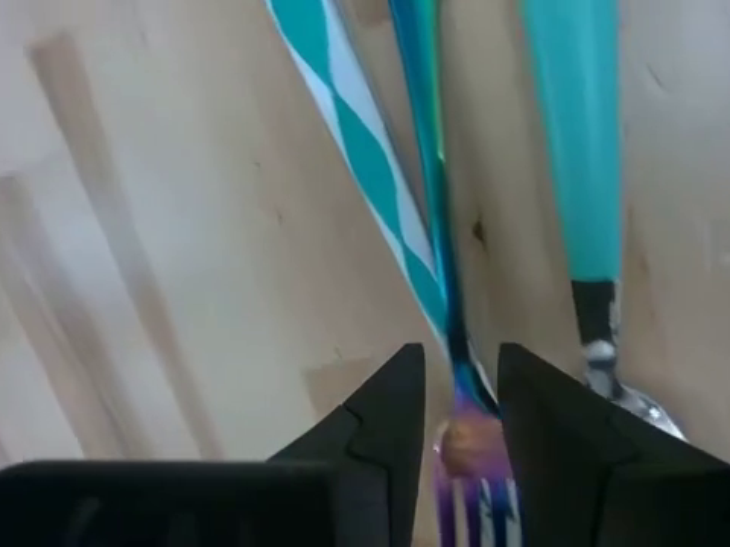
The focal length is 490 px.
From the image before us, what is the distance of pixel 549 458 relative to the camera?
0.238ft

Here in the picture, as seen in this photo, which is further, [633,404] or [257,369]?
[257,369]

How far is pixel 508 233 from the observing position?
10.9cm

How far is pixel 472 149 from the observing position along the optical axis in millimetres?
107

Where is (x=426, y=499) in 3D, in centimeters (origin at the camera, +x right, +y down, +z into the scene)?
(1.7, 6.2, 13.4)

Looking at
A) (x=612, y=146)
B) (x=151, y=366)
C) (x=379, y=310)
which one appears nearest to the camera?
(x=612, y=146)

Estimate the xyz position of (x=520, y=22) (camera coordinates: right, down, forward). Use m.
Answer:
(0.032, -0.051, 0.098)

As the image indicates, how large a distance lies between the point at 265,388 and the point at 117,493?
105 mm

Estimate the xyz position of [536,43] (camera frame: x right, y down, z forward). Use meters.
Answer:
(0.032, -0.043, 0.089)

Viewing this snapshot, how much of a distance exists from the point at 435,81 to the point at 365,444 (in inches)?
2.96

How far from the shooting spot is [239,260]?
13.3 centimetres

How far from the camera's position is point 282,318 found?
0.438 feet

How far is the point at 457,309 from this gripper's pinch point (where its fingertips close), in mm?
13

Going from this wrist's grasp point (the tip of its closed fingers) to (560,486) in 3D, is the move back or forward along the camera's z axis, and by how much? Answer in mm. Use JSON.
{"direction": "back", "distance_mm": 39}

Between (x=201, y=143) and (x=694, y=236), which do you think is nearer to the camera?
(x=694, y=236)

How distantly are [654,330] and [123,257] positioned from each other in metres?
0.138

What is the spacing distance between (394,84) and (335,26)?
17mm

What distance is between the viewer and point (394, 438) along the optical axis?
64 millimetres

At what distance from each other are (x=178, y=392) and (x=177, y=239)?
0.153ft

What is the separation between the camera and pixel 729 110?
3.54 inches

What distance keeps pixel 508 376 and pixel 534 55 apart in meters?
0.061

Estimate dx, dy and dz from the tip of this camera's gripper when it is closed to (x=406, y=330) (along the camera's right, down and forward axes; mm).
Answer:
(-11, -5, 16)

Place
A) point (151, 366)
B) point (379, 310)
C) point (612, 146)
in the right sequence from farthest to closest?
point (151, 366) → point (379, 310) → point (612, 146)

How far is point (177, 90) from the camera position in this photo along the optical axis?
0.126 m

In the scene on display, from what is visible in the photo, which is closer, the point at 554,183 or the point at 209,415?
the point at 554,183

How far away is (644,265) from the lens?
0.102 meters

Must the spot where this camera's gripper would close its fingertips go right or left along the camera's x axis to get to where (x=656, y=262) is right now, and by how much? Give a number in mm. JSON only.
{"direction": "right", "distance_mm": 42}
